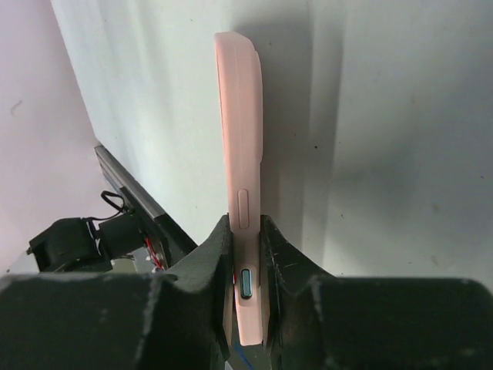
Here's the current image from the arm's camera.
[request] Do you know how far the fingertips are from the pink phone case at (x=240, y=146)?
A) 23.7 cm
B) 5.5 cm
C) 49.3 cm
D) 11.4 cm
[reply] B)
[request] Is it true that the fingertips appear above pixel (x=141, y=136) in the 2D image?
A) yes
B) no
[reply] B)
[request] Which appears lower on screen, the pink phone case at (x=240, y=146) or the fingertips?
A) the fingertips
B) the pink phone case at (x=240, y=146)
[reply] A)
